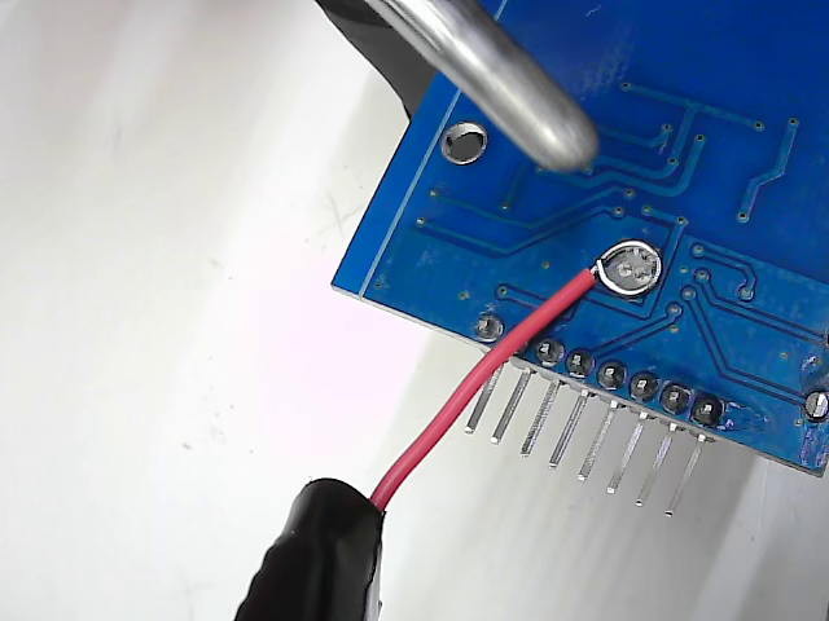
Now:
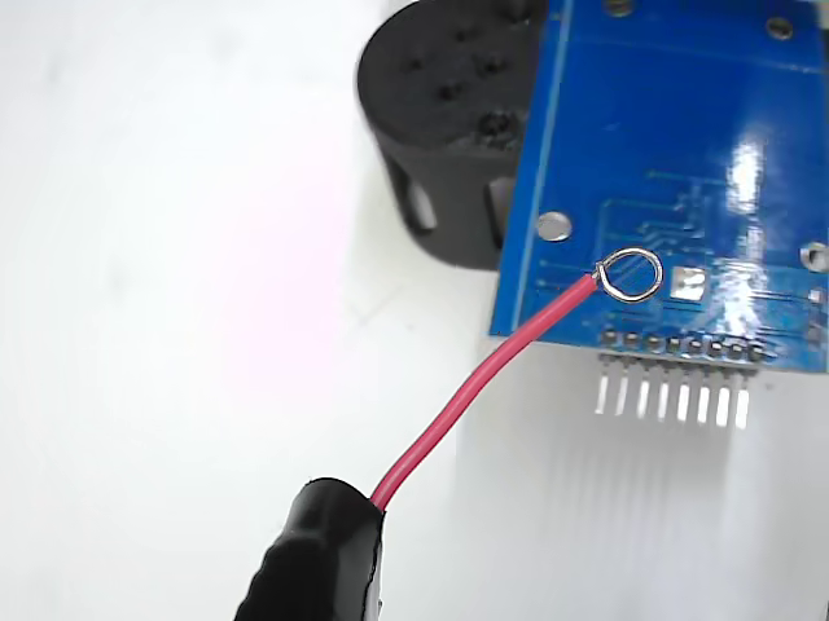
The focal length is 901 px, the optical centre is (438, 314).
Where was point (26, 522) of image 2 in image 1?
out of view
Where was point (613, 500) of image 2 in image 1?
[565, 516]
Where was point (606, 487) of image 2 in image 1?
[562, 496]
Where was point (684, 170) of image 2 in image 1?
[685, 88]
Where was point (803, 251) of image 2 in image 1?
out of view
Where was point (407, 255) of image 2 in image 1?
hidden
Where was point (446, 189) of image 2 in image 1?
[399, 70]
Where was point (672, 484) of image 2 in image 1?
[648, 517]
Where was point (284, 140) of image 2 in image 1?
out of view
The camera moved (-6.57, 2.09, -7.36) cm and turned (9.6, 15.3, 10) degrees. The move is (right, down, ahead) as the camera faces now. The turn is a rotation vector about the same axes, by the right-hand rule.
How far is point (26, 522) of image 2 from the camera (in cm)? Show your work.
Same point in image 1: out of view, so can't triangulate
Estimated depth ≈ 28.5 cm
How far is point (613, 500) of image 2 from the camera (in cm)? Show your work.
Same point in image 1: (565, 516)
Lens distortion: small
With the camera's turn undone = (565, 516) rotated by (-9.6, -15.3, -10) degrees = (372, 675)
Shift in x = 372 − 613 = -241 px
Pixels from centre = 372 − 438 = -66 px
Depth = (focal length × move right − pixels from centre × move ahead) / shift = (901 × (-6.57) − (-66) × (-7.36)) / (-241) = (-5919.57 − 485.76) / (-241) = -6405.33 / (-241) = 26.6 cm
